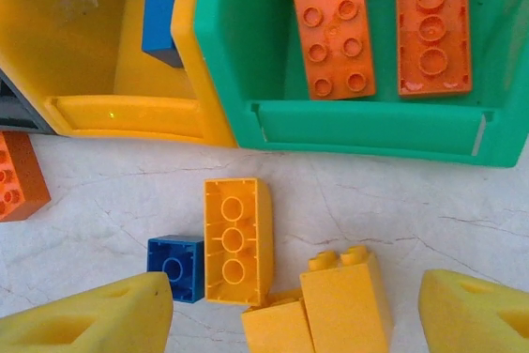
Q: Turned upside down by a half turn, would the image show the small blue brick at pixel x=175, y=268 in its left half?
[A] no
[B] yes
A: [A]
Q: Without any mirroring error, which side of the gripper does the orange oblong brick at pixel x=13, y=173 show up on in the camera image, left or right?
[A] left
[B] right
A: [A]
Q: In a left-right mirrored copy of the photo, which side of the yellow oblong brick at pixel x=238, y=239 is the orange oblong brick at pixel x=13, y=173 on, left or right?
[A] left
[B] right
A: [B]
